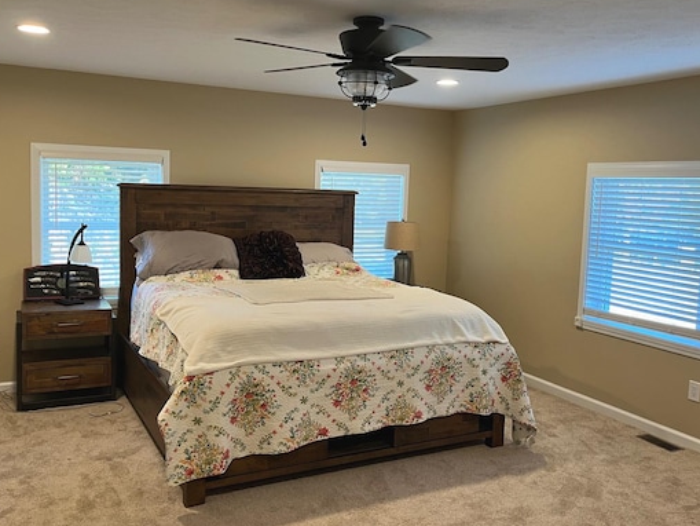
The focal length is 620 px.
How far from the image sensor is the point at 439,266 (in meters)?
6.04

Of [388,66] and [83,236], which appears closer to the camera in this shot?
[388,66]

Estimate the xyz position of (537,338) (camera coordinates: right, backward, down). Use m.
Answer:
(1.52, -5.03, 0.61)

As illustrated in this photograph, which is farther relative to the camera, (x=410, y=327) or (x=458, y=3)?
(x=410, y=327)

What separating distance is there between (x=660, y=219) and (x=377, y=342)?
215 cm

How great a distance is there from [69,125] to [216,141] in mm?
1066

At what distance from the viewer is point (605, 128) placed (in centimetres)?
436

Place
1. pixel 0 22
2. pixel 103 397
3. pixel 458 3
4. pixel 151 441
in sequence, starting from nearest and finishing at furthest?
1. pixel 458 3
2. pixel 0 22
3. pixel 151 441
4. pixel 103 397

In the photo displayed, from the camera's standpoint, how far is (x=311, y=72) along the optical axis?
4057mm

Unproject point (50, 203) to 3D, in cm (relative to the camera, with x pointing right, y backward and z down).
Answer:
(-216, -444, -43)

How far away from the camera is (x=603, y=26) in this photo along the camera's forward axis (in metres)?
2.77

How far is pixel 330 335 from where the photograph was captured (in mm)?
3178

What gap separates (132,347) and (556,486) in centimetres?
277

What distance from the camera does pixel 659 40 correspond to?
9.74 ft

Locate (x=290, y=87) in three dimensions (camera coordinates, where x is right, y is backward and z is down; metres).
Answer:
(-0.46, -4.74, -1.36)

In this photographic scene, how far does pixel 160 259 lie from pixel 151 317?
0.71 meters

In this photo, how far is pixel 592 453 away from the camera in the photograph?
3690mm

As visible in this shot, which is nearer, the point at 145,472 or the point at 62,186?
the point at 145,472

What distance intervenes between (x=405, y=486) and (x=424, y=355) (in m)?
0.68

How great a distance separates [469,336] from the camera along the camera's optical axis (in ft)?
11.6

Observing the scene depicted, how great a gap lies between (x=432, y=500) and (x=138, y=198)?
295 cm

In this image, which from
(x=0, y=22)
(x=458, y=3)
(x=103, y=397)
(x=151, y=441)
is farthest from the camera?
(x=103, y=397)

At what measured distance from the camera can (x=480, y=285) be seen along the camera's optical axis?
5.64 metres
